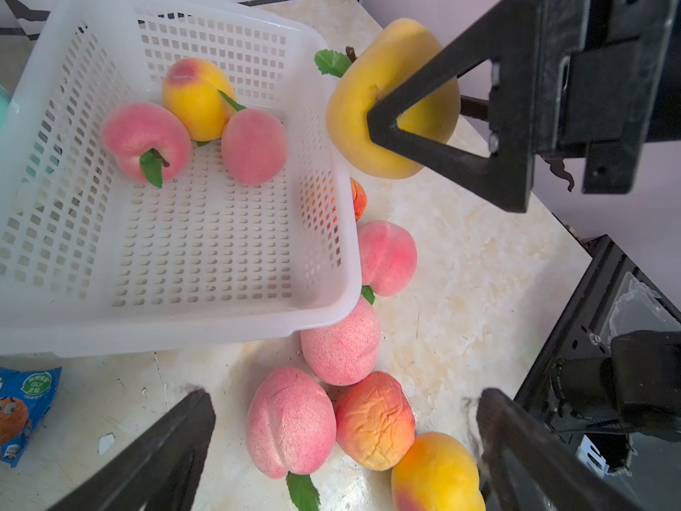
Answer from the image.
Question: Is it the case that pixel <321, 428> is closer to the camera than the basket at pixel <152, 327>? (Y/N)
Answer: N.

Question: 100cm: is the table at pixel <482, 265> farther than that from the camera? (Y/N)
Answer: N.

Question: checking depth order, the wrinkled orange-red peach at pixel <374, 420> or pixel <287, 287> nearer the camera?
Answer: The wrinkled orange-red peach at pixel <374, 420> is nearer the lens.

